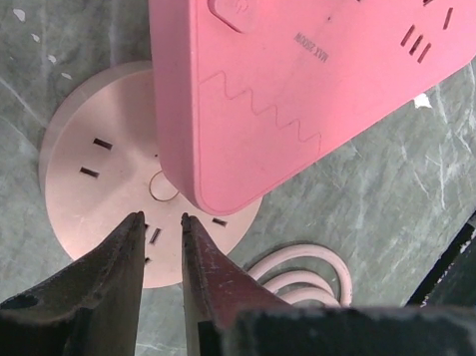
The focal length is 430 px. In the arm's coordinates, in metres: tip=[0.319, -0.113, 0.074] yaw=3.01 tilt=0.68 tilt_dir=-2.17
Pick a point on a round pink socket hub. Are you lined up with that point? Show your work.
Round pink socket hub: pixel (103, 180)
Spot straight below the gripper: (136, 189)
Gap right in the image ≈ -0.014 m
Gap up in the image ≈ 0.005 m
Image right, in the arm's axes = (cos(yaw), sin(yaw)) = (cos(3.01), sin(3.01)) = (-0.991, 0.131)
Image up, in the arm's axes = (-sin(yaw), cos(yaw)) = (-0.131, -0.991)
Move = gap right × image right + gap up × image up = -0.014 × (-0.991, 0.131) + 0.005 × (-0.131, -0.991) = (0.013, -0.007) m
New position = tip + move = (0.319, -0.113) + (0.013, -0.007) = (0.332, -0.120) m
Distance to move = √(0.013² + (-0.007)²) = 0.015 m
Lined up (within 0.02 m)? 0.015 < 0.02, so yes
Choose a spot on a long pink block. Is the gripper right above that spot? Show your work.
Long pink block: pixel (294, 56)
Spot straight below the gripper: (136, 189)
Gap right in the image ≈ 0.038 m
Gap up in the image ≈ 0.055 m
Image right, in the arm's axes = (cos(yaw), sin(yaw)) = (cos(3.01), sin(3.01)) = (-0.991, 0.131)
Image up, in the arm's axes = (-sin(yaw), cos(yaw)) = (-0.131, -0.991)
Move = gap right × image right + gap up × image up = 0.038 × (-0.991, 0.131) + 0.055 × (-0.131, -0.991) = (-0.045, -0.050) m
New position = tip + move = (0.319, -0.113) + (-0.045, -0.050) = (0.274, -0.163) m
Distance to move = √((-0.045)² + (-0.050)²) = 0.067 m
Lined up (within 0.02 m)? 0.067 ≥ 0.02, so no
